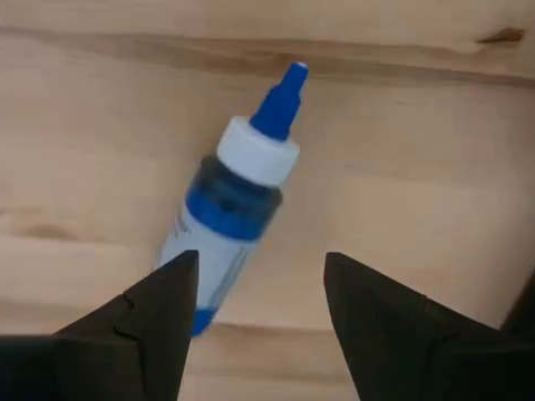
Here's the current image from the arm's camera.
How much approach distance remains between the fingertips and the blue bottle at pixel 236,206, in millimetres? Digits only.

25

